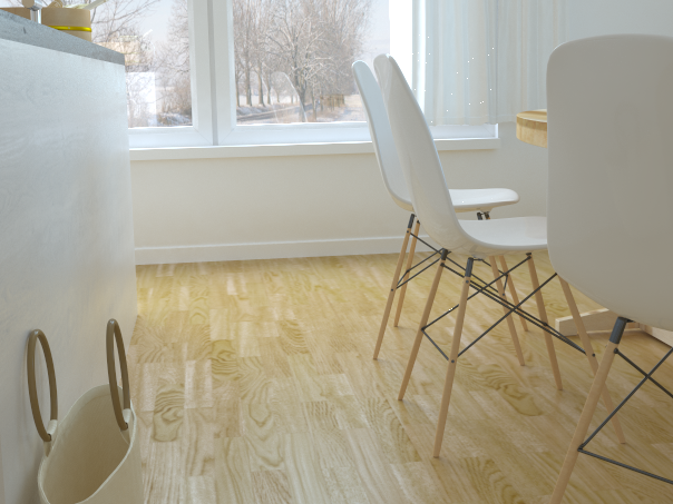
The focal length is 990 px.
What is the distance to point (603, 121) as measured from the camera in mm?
1458

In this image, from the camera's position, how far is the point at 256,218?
4.69 metres

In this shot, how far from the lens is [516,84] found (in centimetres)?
465

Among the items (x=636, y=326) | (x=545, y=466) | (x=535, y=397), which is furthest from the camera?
(x=636, y=326)

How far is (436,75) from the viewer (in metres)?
4.62

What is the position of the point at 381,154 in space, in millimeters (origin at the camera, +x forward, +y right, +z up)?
(2903, 133, 290)

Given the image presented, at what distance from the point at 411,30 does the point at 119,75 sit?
189 cm

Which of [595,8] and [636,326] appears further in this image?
[595,8]

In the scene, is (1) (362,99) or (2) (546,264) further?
(2) (546,264)

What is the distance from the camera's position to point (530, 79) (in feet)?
15.2

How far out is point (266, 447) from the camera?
231 centimetres

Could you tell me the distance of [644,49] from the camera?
1.37 meters

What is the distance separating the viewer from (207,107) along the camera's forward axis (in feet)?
15.2

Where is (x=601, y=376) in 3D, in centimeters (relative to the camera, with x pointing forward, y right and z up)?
(169, 45, -21)

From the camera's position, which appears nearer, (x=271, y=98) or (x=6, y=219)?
(x=6, y=219)

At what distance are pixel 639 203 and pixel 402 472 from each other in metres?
0.93

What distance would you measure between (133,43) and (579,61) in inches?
135

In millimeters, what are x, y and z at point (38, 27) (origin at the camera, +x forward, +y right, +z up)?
(1644, -500, 378)

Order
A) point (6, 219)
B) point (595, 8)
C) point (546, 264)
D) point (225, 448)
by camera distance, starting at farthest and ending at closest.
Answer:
1. point (595, 8)
2. point (546, 264)
3. point (225, 448)
4. point (6, 219)

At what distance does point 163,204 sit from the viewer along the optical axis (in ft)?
15.2

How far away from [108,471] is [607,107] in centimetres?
105

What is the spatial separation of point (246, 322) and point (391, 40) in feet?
6.09

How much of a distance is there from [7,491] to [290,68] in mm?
3617
